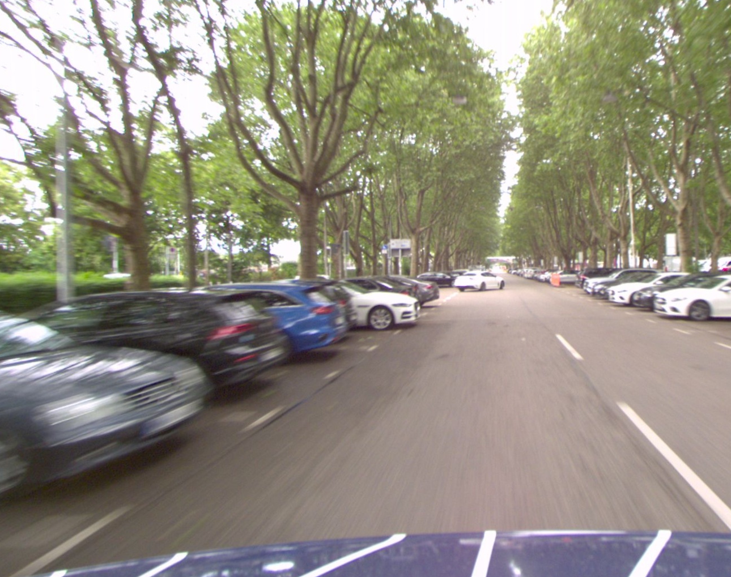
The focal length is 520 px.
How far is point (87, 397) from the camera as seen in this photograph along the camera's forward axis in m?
4.77

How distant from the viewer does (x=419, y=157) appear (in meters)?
45.4

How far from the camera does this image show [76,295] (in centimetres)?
2241

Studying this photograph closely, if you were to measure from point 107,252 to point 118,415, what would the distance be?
41.2 meters

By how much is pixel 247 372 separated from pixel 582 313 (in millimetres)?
13632

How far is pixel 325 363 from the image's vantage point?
10.2 meters

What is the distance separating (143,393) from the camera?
5028 millimetres

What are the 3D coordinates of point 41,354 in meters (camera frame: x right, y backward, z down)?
(-2.97, -5.94, 0.62)

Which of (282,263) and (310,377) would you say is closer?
(310,377)

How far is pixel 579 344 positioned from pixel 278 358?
6.30 metres

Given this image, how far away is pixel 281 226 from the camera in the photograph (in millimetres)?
47489

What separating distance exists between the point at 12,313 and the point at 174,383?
16.9 m

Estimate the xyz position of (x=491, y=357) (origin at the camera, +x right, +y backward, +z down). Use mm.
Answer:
(2474, -9576, 1317)

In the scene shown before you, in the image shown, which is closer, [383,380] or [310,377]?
[383,380]

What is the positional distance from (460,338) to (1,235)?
49.5 metres

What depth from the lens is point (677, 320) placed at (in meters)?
14.4

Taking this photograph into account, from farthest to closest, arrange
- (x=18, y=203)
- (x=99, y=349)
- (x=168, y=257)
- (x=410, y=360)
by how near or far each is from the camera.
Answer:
(x=18, y=203), (x=168, y=257), (x=410, y=360), (x=99, y=349)

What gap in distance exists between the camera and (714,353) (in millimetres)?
8814

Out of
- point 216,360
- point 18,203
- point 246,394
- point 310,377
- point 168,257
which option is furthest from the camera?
point 18,203

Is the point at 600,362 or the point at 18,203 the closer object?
the point at 600,362

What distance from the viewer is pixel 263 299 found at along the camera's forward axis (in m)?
9.45

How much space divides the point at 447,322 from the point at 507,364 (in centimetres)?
725

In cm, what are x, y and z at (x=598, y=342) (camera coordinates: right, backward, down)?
(518, -1055, 122)
